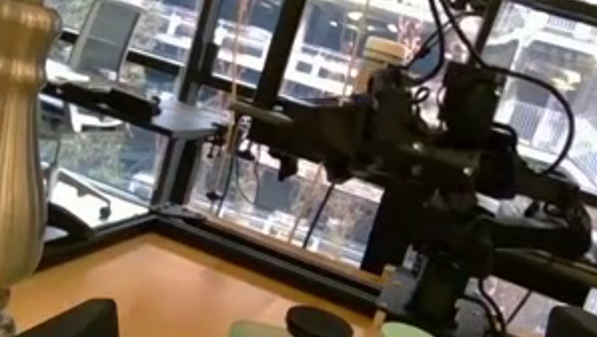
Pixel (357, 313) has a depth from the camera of 76 cm.
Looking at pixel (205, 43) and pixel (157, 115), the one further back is pixel (205, 43).
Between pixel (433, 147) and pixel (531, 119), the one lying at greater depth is pixel (531, 119).
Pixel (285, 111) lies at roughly 136 cm from the camera.
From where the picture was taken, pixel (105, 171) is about 343 cm away.
